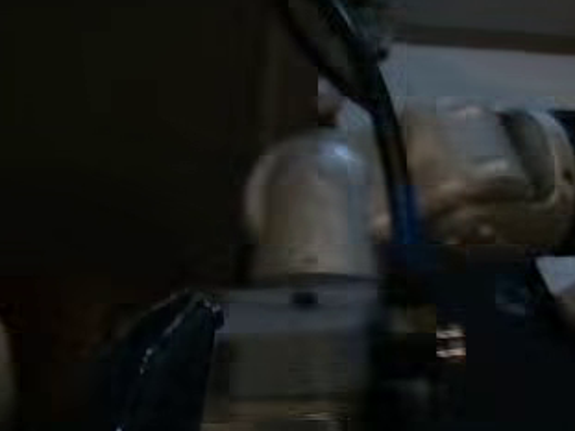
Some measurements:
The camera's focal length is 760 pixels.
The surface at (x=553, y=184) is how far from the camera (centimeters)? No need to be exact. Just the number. 28
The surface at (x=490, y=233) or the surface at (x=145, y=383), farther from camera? surface at (x=490, y=233)
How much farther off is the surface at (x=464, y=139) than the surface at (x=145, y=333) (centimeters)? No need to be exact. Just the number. 19
